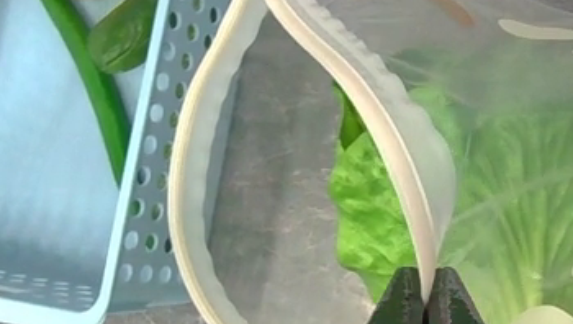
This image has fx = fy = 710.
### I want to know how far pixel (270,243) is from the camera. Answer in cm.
Around 38.6 cm.

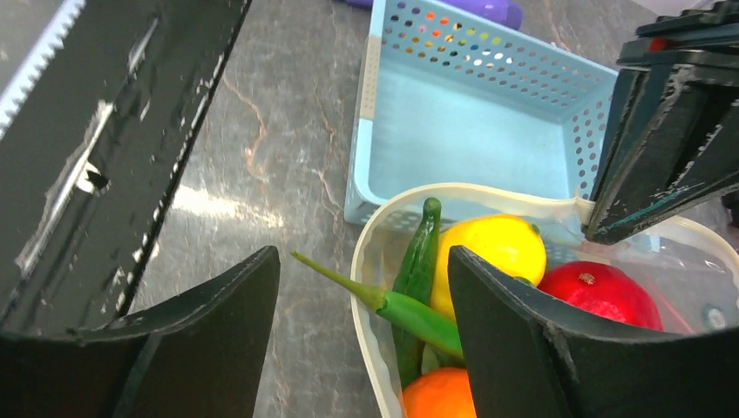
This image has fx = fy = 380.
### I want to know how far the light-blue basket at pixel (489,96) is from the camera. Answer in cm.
Around 44.4 cm.

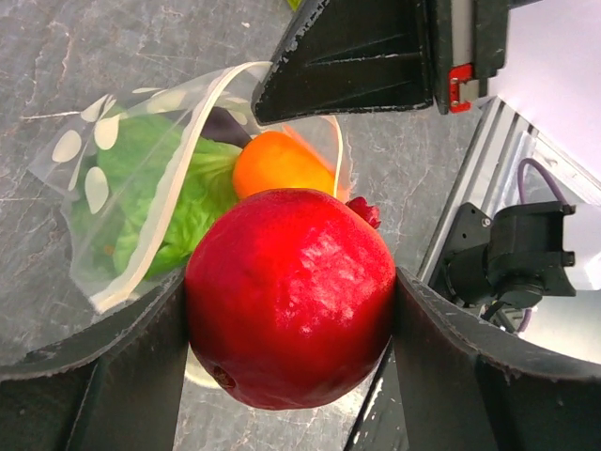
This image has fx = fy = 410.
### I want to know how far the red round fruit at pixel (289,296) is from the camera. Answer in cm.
Around 11.1 cm.

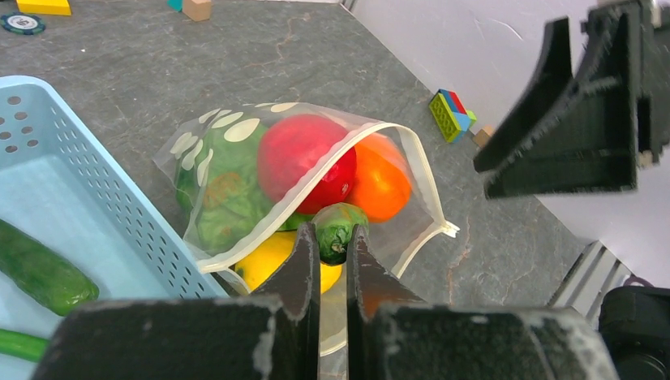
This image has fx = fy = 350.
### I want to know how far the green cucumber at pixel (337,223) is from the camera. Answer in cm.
Around 13.5 cm.

